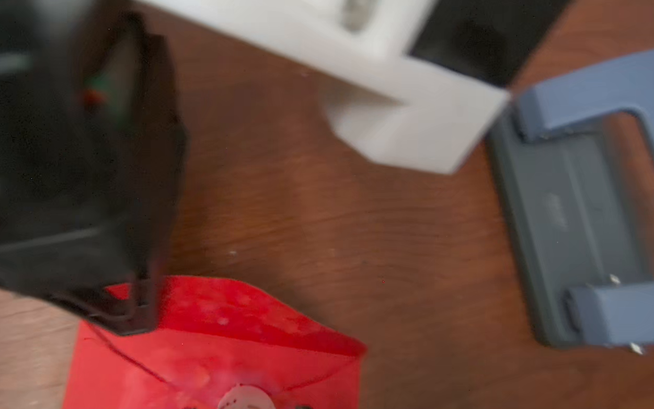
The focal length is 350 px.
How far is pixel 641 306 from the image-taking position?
0.511 ft

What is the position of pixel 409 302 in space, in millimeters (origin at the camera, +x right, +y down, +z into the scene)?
(34, 40, 161)

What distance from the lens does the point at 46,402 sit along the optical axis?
103mm

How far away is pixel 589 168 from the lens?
196mm

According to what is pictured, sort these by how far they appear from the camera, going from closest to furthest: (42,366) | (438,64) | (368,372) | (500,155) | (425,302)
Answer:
(438,64) < (42,366) < (368,372) < (425,302) < (500,155)

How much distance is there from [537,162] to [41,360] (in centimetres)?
22.5

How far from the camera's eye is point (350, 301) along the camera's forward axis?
14.9cm

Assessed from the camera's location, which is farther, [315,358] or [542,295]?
[542,295]

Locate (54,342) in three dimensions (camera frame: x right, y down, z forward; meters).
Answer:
(-0.100, 0.047, 0.108)

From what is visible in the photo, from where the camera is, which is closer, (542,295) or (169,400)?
(169,400)

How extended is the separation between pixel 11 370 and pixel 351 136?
0.448ft

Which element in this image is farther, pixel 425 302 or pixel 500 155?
pixel 500 155

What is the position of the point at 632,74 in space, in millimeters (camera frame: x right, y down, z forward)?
(115, -46, 171)

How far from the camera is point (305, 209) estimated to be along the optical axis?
151mm

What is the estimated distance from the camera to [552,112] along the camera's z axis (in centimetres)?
17.6

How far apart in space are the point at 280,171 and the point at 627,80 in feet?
0.458

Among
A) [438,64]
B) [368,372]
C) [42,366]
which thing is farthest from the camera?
[368,372]

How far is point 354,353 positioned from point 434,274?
0.170ft

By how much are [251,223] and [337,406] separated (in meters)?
0.075

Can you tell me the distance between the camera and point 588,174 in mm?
195

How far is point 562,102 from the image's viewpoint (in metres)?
0.176

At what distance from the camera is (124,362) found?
0.113 meters
